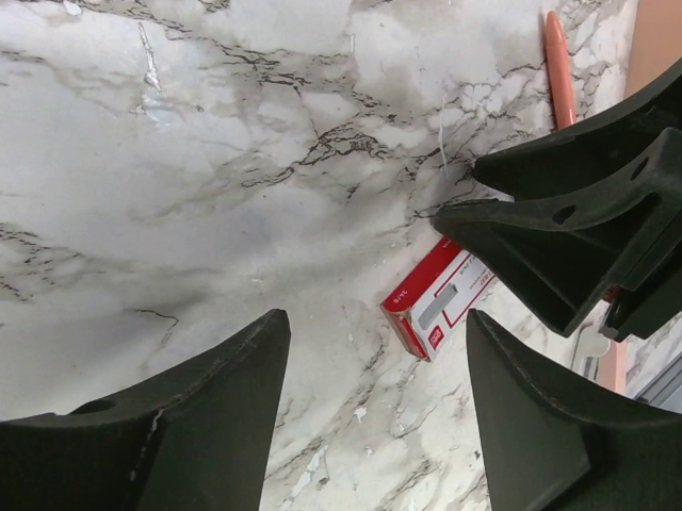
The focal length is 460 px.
* **the orange pen approach depth from the jaw tips (centimeters):** 17.5
* **lateral correction for the orange pen (centimeters):** 9.6 right
